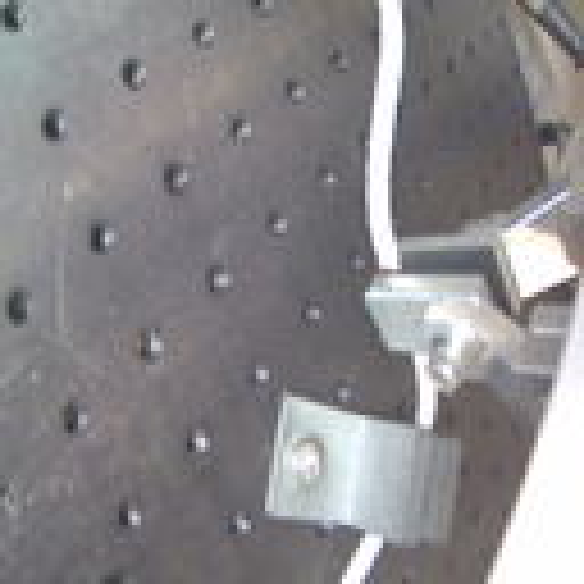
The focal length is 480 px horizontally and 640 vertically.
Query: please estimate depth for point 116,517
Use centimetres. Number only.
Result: 11.5
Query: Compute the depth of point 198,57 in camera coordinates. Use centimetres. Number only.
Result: 13.2
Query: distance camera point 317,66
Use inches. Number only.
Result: 6.3
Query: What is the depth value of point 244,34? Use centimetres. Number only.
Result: 14.2
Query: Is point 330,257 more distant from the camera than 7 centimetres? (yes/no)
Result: Yes.
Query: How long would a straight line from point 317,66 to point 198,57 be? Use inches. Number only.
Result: 1.8
